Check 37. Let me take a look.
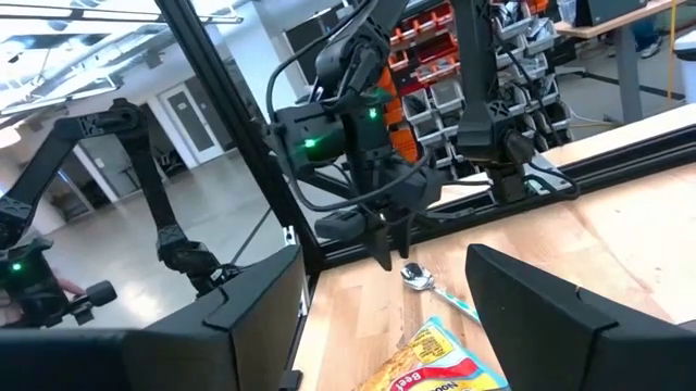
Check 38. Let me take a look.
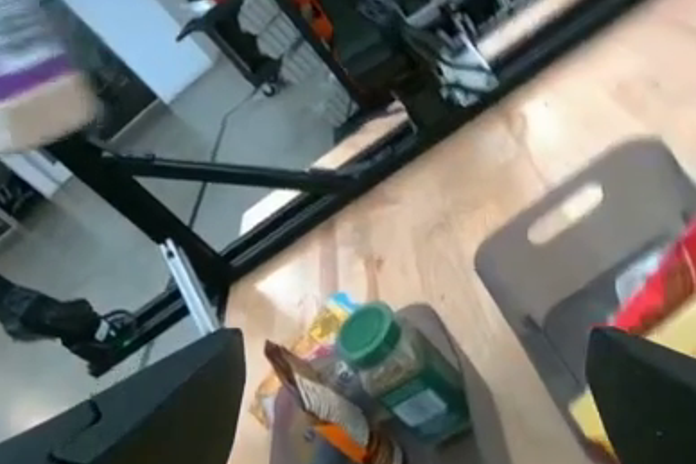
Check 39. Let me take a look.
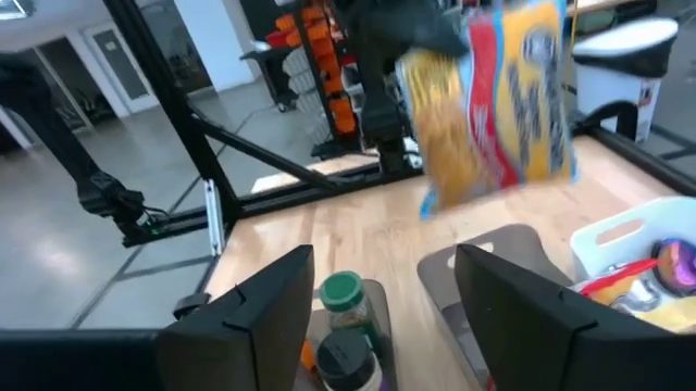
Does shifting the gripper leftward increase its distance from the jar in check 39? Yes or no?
No

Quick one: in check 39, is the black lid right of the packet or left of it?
left

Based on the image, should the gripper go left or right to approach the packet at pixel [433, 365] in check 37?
right

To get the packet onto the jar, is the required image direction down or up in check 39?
down

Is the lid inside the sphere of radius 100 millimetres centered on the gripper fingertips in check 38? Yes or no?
No

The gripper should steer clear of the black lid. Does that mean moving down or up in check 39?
up

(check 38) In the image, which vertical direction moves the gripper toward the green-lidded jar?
down

